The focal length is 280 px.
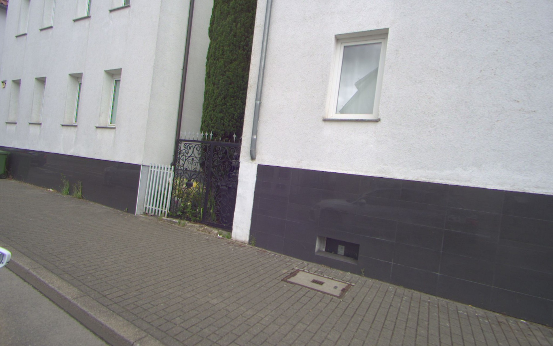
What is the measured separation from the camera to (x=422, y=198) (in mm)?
4018

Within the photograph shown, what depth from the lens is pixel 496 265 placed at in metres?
3.62

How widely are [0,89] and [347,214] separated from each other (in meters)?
13.7

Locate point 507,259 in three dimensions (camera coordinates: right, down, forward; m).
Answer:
(2.87, 0.94, 3.56)

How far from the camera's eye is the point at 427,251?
398 centimetres

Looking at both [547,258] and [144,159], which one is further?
[144,159]

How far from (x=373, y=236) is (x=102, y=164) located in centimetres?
695

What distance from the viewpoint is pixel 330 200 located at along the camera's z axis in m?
4.63

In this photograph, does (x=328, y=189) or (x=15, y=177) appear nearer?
(x=328, y=189)

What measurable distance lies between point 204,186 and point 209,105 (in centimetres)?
203

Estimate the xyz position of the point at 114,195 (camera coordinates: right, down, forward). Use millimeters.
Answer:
(-4119, 362, 7175)

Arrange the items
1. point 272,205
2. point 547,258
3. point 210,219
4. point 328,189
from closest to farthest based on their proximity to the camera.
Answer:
point 547,258, point 328,189, point 272,205, point 210,219

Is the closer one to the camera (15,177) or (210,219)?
(210,219)

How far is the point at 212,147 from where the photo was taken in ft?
20.8

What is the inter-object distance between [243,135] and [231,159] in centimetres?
61

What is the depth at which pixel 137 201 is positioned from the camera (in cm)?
669

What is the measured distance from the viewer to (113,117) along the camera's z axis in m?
7.99

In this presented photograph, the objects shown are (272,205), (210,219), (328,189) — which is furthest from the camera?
(210,219)

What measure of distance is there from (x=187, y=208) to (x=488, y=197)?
5507 mm

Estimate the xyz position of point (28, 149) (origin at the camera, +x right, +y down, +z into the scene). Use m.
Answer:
(-8.33, -1.00, 9.50)

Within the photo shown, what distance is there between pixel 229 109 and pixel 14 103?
31.8ft

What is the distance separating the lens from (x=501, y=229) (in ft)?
11.8

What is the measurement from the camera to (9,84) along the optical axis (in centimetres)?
1036
